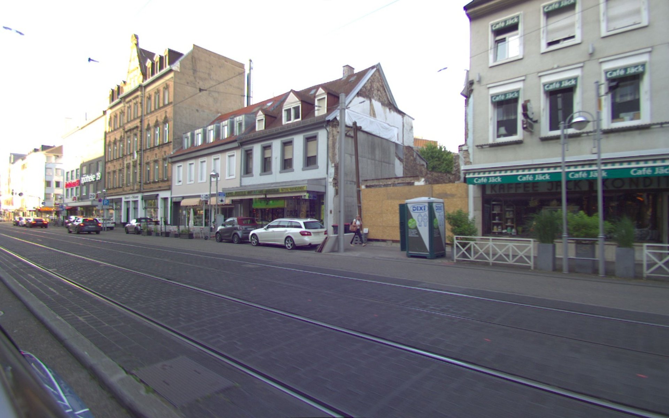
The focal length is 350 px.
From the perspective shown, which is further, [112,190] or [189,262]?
[112,190]

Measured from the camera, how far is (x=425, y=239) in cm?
1324

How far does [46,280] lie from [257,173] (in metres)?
18.9

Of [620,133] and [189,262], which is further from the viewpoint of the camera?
[620,133]

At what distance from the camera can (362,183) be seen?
64.2 feet

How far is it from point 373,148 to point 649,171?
600 inches

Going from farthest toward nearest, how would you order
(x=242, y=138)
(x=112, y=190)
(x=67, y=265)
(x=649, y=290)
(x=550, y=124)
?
(x=112, y=190), (x=242, y=138), (x=550, y=124), (x=67, y=265), (x=649, y=290)

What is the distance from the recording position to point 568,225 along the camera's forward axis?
34.4 feet

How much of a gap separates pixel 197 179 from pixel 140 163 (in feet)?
43.6

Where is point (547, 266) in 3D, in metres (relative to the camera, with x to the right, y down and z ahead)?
(6.53, 1.72, 10.40)

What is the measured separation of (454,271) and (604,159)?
6.13 meters

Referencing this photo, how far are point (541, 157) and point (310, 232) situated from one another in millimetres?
10140

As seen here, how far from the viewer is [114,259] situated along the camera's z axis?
1148 centimetres

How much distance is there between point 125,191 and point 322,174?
3350cm

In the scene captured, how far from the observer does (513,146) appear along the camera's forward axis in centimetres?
1440

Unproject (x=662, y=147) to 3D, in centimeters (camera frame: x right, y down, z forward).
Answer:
(979, -173, 1023)

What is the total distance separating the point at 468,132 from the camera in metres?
15.9

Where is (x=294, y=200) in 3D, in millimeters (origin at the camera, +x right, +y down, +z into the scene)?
(-2463, -502, 24368)

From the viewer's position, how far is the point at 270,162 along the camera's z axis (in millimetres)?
26520

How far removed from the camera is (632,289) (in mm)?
7703

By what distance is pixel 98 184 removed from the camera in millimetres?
51553

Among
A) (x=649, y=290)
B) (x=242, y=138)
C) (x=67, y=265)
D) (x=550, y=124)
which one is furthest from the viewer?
(x=242, y=138)

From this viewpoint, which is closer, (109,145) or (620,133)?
(620,133)
